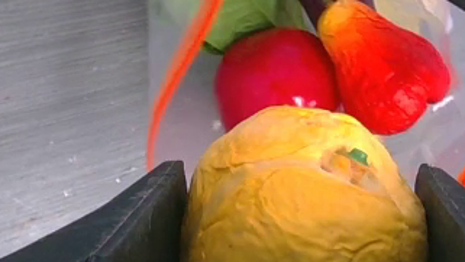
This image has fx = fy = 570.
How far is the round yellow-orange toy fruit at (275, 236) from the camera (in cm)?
12.4
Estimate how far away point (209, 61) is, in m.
0.428
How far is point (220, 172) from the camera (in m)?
0.127
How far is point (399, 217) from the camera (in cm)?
12.0
